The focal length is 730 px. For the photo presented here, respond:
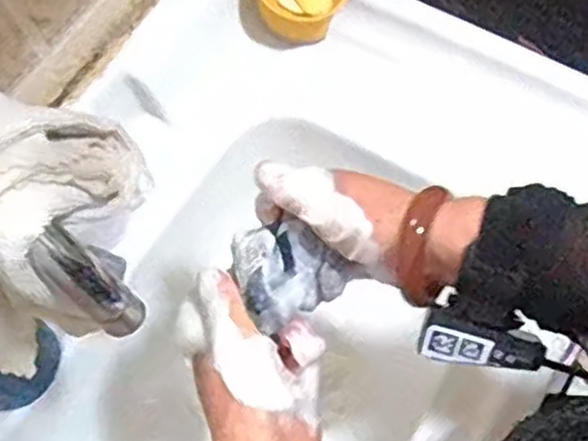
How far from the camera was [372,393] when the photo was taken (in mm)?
731

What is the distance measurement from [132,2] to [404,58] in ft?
0.860

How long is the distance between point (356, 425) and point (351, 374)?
0.080 metres

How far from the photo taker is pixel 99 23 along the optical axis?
63.6cm

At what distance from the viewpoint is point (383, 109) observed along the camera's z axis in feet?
2.401

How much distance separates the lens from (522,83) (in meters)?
0.675

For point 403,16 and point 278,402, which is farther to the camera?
point 403,16

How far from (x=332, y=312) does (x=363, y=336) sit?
0.040 meters

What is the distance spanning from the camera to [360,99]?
734 mm

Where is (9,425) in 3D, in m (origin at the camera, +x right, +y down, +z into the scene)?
(-0.233, 0.169, 0.616)

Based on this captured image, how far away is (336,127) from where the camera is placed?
0.741m

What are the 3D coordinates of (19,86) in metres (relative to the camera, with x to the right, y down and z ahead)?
(-0.216, -0.106, 0.588)

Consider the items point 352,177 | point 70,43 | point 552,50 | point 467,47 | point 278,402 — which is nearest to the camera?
point 278,402

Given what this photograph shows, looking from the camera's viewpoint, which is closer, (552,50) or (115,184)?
(115,184)

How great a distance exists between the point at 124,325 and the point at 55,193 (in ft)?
0.274

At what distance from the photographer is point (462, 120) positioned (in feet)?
2.334

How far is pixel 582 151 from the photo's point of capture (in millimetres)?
675

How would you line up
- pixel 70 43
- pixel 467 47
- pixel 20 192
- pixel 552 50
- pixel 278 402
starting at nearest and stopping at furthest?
pixel 20 192 < pixel 278 402 < pixel 70 43 < pixel 467 47 < pixel 552 50

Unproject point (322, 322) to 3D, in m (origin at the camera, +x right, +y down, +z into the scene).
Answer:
(0.029, 0.104, 0.741)

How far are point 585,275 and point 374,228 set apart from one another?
11.5 centimetres

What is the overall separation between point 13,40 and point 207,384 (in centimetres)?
32.2

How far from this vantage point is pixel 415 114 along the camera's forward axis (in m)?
0.725

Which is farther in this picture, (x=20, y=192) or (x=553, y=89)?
(x=553, y=89)
